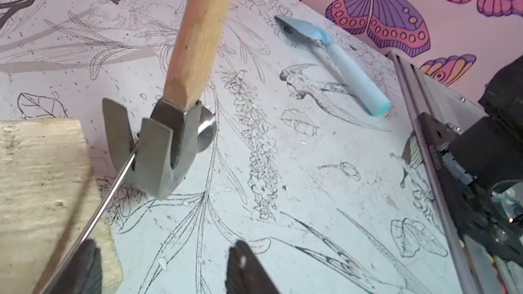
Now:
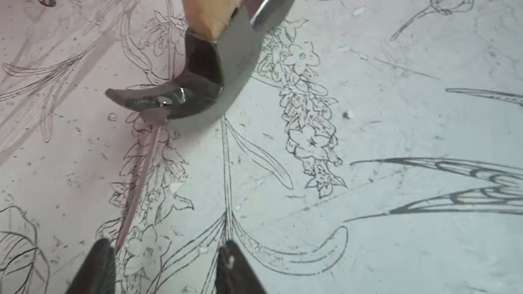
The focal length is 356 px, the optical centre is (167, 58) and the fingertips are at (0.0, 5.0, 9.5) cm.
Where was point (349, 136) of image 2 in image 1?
[283, 198]
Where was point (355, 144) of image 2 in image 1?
[285, 203]
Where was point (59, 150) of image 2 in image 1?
[101, 90]
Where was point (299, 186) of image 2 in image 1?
[250, 205]
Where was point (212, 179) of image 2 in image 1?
[199, 171]
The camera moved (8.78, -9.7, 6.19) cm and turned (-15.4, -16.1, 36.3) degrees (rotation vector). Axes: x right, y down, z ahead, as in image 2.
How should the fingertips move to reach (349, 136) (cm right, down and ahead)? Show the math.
Same point in image 1: (283, 198)
Lens distortion: small
Without the rotation = (283, 198) rotated by (15.4, 16.1, -36.3) degrees = (436, -23)
Parallax in y = -23 − 136 = -159 px
Pixels from centre = -23 − 58 = -81 px
Depth = (focal length × move down − pixels from centre × move ahead) ÷ parallax = (356 × (-9.7) − (-81) × 6.19) ÷ (-159) = (-3453.2 − (-501.39)) ÷ (-159) = -2951.81 ÷ (-159) = 18.6 cm
Right of the camera ≈ 9.6 cm
Down from the camera ≈ 3.8 cm
Offset = (right, down, depth) − fingertips = (9.6, 3.8, 18.6) − (0.0, 5.0, 9.5) = (9.6, -1.2, 9.1) cm
Between the fingers? no
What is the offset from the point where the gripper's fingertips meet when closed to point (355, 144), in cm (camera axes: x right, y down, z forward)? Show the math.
Same point in image 1: (285, 203)
Lens distortion: small
Without the rotation = (285, 203) rotated by (15.4, 16.1, -36.3) degrees = (442, -20)
Parallax in y = -20 − 144 = -164 px
Pixels from centre = -20 − 58 = -78 px
Depth = (focal length × move down − pixels from centre × move ahead) ÷ parallax = (356 × (-9.7) − (-78) × 6.19) ÷ (-164) = (-3453.2 − (-482.82)) ÷ (-164) = -2970.38 ÷ (-164) = 18.1 cm
Right of the camera ≈ 9.6 cm
Down from the camera ≈ 4.1 cm
Offset = (right, down, depth) − fingertips = (9.6, 4.1, 18.1) − (0.0, 5.0, 9.5) = (9.6, -0.9, 8.6) cm
Between the fingers? no
